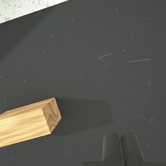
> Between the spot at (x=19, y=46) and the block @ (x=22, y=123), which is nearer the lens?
the block @ (x=22, y=123)
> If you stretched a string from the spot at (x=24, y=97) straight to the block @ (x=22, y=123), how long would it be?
70 mm
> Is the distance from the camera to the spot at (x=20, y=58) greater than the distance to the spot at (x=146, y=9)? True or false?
true
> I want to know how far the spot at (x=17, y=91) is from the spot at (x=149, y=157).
279 mm
